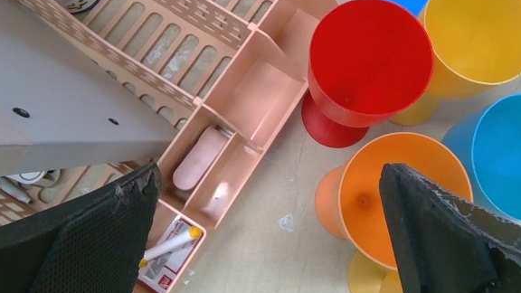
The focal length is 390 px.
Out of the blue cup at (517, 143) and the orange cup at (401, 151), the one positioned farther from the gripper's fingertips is the blue cup.
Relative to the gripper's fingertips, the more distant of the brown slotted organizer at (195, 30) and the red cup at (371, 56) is the brown slotted organizer.
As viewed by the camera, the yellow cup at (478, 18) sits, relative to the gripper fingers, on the right.
